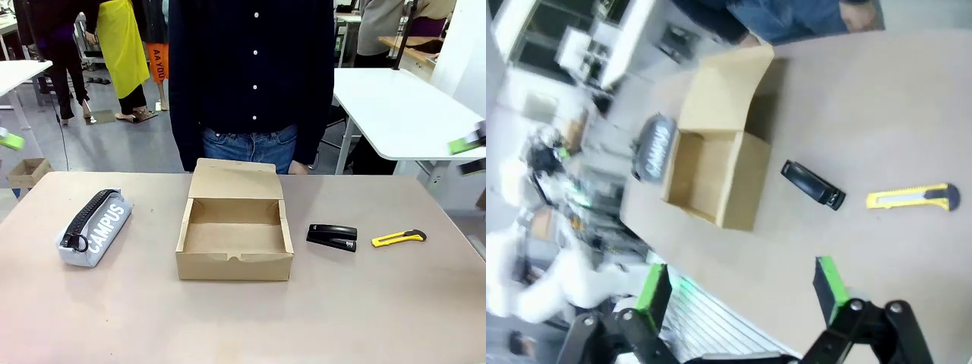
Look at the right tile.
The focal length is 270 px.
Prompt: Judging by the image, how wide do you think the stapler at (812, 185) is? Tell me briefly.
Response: About 3.2cm across.

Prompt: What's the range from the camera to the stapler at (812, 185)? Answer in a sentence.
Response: The depth is 40.9cm.

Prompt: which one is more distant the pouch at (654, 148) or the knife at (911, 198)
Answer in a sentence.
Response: I'd go with the pouch.

